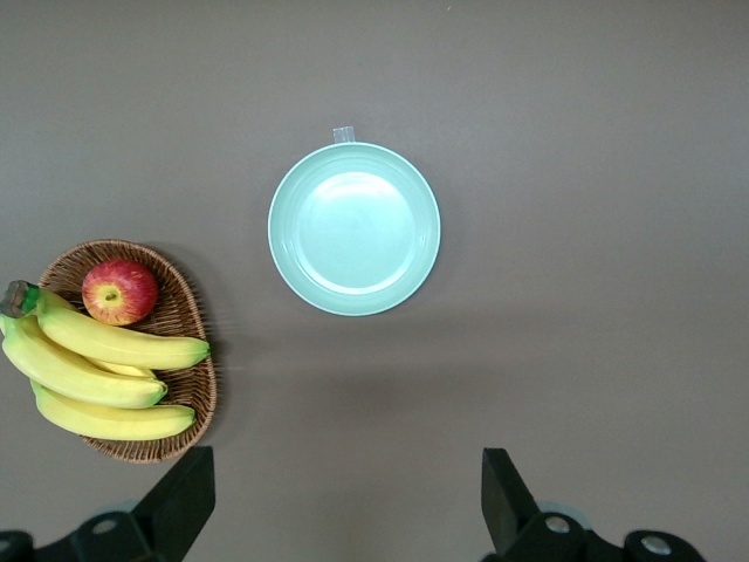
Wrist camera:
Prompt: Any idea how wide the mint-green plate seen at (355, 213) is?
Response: Approximately 196mm

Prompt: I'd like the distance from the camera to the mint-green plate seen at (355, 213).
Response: Approximately 536mm

